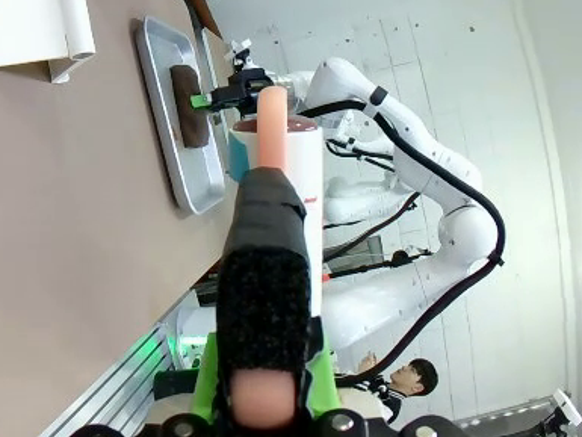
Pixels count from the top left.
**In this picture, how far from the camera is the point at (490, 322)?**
13 feet.

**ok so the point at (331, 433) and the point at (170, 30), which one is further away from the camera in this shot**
The point at (170, 30).

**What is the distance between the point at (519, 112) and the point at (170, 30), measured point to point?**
11 feet.

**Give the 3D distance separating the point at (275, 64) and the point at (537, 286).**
8 feet.

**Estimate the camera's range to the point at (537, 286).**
13 feet.

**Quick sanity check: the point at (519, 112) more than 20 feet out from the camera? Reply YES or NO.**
NO.

